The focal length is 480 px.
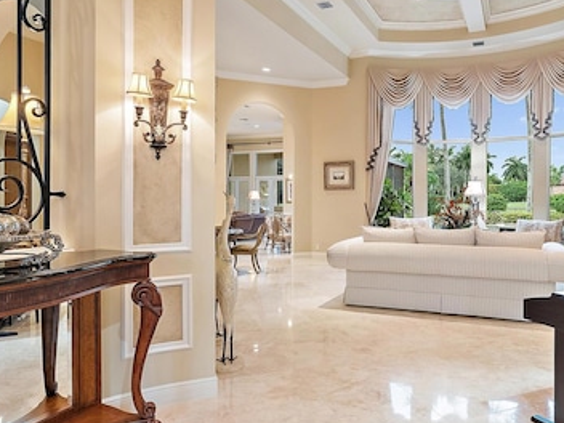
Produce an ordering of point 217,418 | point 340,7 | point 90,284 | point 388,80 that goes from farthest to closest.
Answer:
point 388,80 > point 340,7 > point 217,418 > point 90,284

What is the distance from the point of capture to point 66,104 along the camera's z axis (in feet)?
9.62

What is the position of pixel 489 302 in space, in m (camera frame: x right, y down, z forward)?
(2.09, 0.91, 4.58)

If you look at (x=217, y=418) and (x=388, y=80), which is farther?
(x=388, y=80)

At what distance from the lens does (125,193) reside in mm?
2828

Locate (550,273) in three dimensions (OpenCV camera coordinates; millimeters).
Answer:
(2525, 580, 4213)

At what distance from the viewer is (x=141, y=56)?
9.37 feet

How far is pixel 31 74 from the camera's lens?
4.36 m

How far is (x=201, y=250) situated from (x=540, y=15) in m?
7.23

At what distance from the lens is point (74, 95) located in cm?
289

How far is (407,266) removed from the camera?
4902 mm

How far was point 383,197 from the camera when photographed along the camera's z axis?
355 inches

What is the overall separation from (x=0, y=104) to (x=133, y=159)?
4563 millimetres

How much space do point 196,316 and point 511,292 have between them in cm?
312

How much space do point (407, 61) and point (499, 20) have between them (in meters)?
1.75

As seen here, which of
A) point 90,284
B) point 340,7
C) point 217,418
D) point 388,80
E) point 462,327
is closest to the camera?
point 90,284

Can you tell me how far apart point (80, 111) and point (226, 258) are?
132 cm

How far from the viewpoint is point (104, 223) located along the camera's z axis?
279 centimetres

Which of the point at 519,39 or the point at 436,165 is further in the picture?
the point at 436,165

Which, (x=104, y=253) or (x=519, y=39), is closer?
(x=104, y=253)

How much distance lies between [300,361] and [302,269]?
166 inches

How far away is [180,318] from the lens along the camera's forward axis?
3009 millimetres

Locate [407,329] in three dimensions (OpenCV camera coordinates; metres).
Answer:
(1.18, 1.09, 4.34)
